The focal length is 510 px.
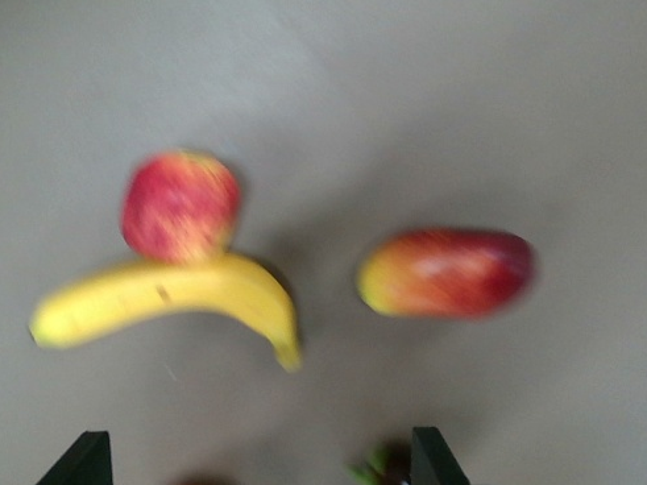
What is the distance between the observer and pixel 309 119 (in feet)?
1.175

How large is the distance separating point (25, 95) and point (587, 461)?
53.4 cm

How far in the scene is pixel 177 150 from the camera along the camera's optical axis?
1.158 ft

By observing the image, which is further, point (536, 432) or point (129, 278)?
point (536, 432)

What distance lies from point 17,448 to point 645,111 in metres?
0.545

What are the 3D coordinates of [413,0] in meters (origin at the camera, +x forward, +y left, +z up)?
(0.348, -0.060, 0.163)

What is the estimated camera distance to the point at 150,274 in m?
0.334

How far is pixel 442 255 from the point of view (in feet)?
1.122

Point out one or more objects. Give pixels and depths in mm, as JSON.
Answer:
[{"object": "banana", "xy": [173, 303], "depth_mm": 342}, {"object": "streaked apple", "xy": [181, 206], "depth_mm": 301}, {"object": "mango-like fruit", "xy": [448, 273], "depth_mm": 342}]

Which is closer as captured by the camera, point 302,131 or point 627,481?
point 302,131

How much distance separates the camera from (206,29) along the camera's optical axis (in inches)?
13.24

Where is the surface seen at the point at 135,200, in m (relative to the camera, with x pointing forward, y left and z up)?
(0.301, 0.113, 0.025)

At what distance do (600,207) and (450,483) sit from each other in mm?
343

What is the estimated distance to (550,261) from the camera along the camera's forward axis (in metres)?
0.405

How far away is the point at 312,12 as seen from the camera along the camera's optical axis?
34.2cm

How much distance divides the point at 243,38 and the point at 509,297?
0.251 metres

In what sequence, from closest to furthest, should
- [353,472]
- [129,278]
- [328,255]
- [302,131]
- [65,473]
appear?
[65,473] < [129,278] < [302,131] < [328,255] < [353,472]

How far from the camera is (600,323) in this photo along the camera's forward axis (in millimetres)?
423
